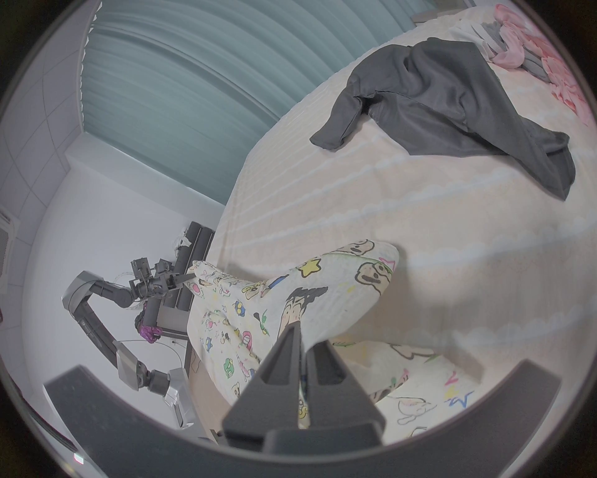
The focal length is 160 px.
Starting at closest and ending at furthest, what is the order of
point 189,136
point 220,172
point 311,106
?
point 311,106
point 189,136
point 220,172

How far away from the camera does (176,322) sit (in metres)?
1.712

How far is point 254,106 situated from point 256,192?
106.3 centimetres

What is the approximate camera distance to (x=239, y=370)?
25.3cm

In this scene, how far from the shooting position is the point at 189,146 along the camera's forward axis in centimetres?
142.8

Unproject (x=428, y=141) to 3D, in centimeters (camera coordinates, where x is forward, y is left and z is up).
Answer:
(15.1, -16.8, 12.6)

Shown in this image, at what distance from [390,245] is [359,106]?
0.956 feet

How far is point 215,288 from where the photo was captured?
15.06 inches

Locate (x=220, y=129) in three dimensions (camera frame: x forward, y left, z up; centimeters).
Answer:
(128.7, 76.0, 107.2)

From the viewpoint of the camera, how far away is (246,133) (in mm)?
1339

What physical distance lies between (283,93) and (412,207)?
1389 millimetres

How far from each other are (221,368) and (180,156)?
7.101ft

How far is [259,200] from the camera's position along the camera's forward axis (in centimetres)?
55.3

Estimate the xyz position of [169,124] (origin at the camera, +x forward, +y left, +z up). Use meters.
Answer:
(1.142, 1.324, 1.183)

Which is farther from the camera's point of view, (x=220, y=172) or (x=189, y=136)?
(x=220, y=172)

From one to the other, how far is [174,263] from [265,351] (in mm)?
2376

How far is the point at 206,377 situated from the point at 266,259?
72.08 inches

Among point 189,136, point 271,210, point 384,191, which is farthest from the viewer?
point 189,136

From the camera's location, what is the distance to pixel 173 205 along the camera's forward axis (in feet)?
6.031

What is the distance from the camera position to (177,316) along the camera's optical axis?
5.693 ft

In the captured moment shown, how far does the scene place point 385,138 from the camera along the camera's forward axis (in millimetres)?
229

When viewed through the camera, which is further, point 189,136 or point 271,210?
point 189,136

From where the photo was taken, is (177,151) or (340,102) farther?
(177,151)
